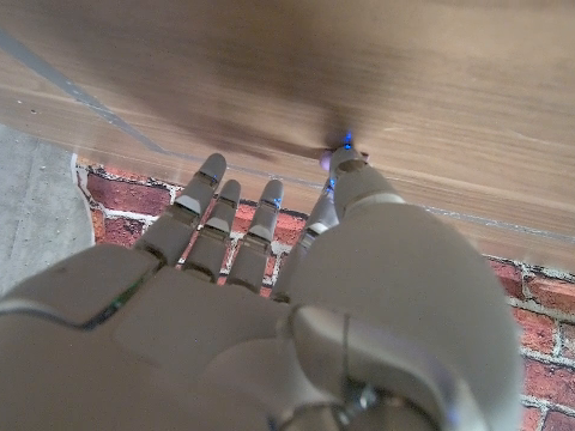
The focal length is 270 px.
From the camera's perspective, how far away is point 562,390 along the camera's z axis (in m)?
0.48

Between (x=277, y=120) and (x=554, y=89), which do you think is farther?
(x=277, y=120)

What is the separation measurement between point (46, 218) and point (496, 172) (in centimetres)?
53.2

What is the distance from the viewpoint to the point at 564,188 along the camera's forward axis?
143mm

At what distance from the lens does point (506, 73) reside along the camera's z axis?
7.7cm

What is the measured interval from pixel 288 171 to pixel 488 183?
0.419 ft

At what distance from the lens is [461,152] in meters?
0.13

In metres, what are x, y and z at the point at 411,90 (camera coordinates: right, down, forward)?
(0.039, -0.037, 0.091)

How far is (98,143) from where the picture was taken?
28.4 centimetres

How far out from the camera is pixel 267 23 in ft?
0.24

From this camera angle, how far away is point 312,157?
173mm

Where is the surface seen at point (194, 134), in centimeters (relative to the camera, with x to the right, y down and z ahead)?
(-6.5, -5.1, 17.9)

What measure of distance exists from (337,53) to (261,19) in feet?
0.07

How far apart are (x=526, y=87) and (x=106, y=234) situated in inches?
23.74

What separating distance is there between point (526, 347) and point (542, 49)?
1.910 feet

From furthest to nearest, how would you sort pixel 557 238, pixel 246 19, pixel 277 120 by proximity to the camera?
pixel 557 238 > pixel 277 120 > pixel 246 19

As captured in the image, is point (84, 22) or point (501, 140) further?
point (501, 140)

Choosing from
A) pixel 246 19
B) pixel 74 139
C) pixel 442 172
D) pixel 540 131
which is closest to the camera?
pixel 246 19

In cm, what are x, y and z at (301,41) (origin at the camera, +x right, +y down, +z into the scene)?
(0.3, -4.6, 7.8)

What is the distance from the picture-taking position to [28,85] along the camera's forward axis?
0.501 ft

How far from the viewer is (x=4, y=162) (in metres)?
0.30

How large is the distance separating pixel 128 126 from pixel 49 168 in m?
0.30
